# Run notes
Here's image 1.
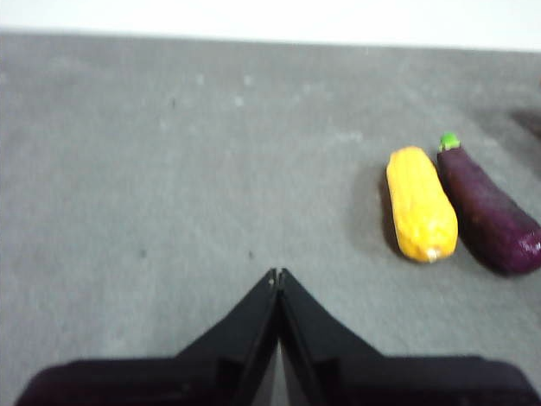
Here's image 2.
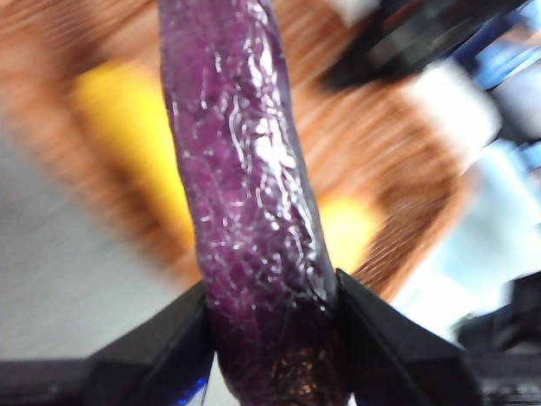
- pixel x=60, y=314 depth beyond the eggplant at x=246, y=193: 233 millimetres
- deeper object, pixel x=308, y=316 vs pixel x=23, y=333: Pixel x=23, y=333
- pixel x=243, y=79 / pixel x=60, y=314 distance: 313 millimetres
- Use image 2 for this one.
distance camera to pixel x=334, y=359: 104 millimetres
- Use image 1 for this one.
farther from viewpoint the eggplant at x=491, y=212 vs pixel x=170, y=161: Pixel x=170, y=161
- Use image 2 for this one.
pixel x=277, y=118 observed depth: 99 millimetres
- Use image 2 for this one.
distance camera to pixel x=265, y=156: 98 millimetres
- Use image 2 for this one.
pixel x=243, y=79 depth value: 97 millimetres
